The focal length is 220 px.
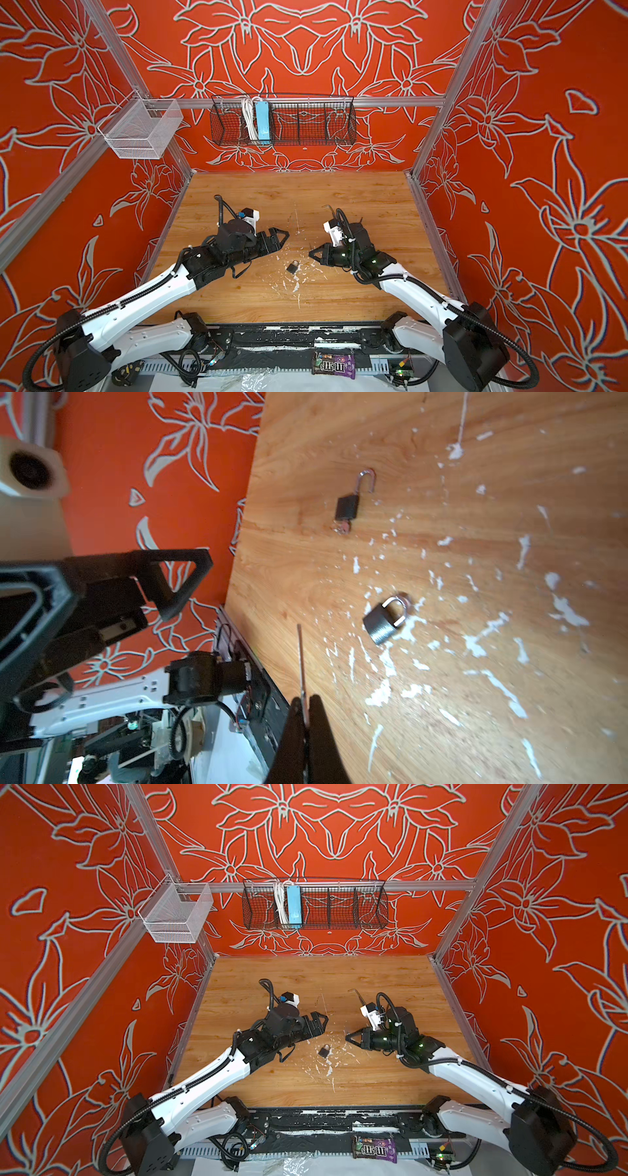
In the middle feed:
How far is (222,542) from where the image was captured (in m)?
0.695

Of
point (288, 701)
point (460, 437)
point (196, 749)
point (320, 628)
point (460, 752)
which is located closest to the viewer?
point (460, 752)

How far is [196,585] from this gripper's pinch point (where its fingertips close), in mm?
147

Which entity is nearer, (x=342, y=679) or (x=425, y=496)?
(x=425, y=496)

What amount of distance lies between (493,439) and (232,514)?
0.648 m

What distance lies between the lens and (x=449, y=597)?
19.0 cm

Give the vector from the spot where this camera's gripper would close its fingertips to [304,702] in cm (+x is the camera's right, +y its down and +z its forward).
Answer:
(0.0, -0.5, -0.6)

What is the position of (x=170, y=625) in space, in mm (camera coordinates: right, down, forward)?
(-420, 124, 673)

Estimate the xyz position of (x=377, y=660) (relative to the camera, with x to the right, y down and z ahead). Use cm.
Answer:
(7.6, 8.0, 23.8)

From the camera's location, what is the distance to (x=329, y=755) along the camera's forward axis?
0.063 metres

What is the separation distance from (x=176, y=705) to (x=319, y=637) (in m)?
0.284

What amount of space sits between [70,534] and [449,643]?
75.3 centimetres

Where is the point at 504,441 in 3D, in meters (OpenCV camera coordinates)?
(0.154, -0.102, 0.171)

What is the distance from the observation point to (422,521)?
0.216 metres

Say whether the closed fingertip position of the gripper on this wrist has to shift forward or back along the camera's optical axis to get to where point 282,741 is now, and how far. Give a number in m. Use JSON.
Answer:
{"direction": "back", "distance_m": 0.025}

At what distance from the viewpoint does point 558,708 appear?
0.441 feet

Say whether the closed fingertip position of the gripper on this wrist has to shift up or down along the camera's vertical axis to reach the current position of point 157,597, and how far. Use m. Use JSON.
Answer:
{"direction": "up", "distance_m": 0.037}

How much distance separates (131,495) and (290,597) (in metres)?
0.496

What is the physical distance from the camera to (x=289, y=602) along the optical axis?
0.391m

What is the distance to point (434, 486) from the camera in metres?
0.211

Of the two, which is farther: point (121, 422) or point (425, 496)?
point (121, 422)

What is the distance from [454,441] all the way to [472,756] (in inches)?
9.70

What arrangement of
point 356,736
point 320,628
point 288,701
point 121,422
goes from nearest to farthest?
point 356,736 < point 320,628 < point 288,701 < point 121,422

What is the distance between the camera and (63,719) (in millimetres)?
339

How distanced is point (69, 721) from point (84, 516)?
0.415 meters

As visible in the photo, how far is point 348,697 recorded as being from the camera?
26.2 centimetres
